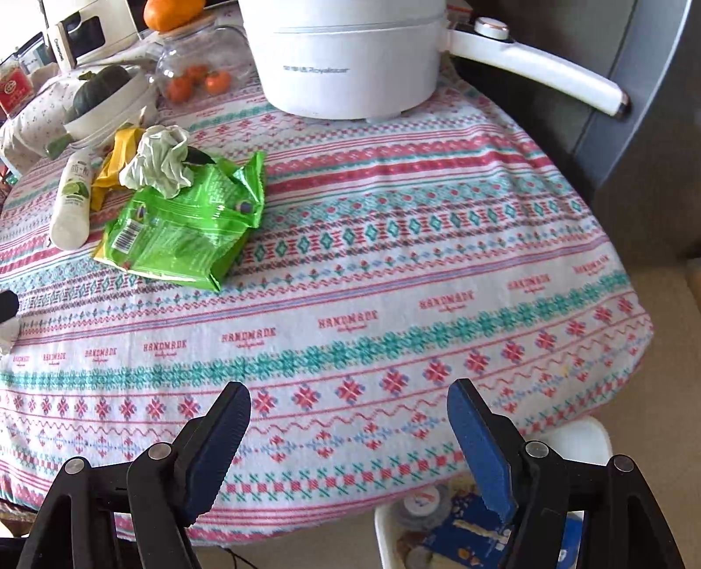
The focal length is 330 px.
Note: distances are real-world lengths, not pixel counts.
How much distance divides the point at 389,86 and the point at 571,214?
0.221 meters

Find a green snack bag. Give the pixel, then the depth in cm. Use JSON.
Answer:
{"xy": [184, 227], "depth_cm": 26.5}

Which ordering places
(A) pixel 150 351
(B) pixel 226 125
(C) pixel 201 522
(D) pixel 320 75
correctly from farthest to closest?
1. (B) pixel 226 125
2. (D) pixel 320 75
3. (A) pixel 150 351
4. (C) pixel 201 522

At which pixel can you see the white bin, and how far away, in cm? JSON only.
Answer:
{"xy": [583, 433], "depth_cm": 23.4}

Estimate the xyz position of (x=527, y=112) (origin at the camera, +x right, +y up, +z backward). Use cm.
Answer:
(29.2, 30.8, -42.7)

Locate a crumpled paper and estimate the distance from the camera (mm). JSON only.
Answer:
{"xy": [160, 162], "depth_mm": 253}

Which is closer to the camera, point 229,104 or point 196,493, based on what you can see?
point 196,493

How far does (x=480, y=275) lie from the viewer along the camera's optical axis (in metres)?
0.237

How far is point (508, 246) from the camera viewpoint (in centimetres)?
24.7

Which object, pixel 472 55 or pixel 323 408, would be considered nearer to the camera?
pixel 323 408

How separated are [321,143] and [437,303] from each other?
0.672 feet

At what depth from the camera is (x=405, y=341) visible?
0.217 m

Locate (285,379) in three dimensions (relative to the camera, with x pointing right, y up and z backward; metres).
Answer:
(-0.045, -0.055, -0.210)

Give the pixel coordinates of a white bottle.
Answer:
(72,197)

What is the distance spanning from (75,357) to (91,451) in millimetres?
88

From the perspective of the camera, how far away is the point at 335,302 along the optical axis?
0.233 metres

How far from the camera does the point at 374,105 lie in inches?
11.56

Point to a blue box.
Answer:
(465,533)

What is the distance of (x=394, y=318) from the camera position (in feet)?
0.739

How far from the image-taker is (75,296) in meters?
0.241

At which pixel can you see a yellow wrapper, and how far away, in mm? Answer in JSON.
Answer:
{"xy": [116, 154], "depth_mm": 268}

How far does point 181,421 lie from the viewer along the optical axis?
19.7 centimetres

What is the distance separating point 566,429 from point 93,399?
0.416 meters
